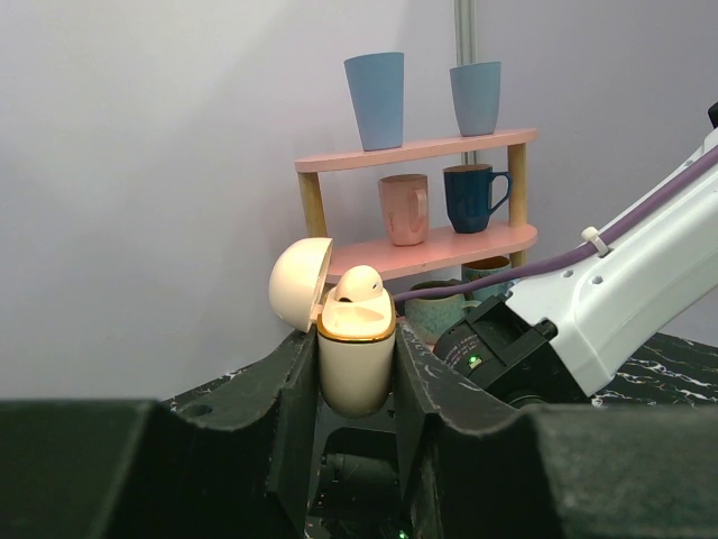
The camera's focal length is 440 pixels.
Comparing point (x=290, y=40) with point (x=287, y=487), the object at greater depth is point (x=290, y=40).
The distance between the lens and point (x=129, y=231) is 65.3 cm.
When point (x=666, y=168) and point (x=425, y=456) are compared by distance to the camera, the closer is point (x=425, y=456).
